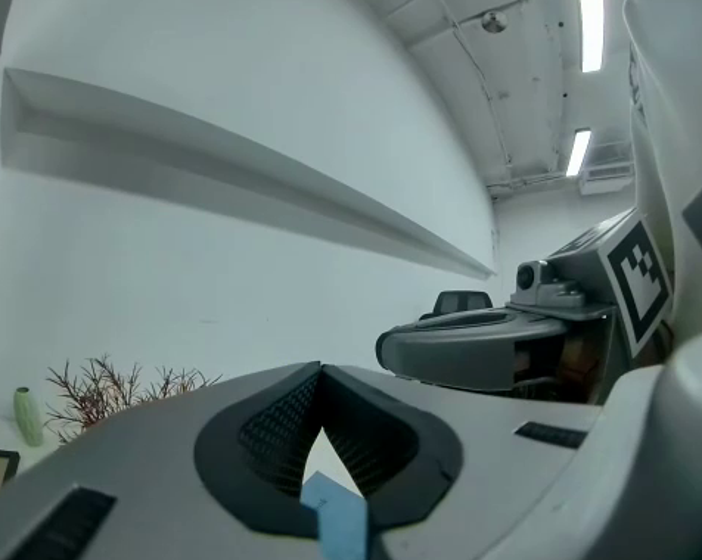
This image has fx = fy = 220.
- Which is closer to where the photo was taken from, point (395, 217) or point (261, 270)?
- point (261, 270)
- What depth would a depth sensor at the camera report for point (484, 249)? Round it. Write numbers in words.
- one hundred twelve inches
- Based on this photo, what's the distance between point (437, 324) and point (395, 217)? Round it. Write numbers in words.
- thirty-five inches
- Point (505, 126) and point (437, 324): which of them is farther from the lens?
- point (505, 126)
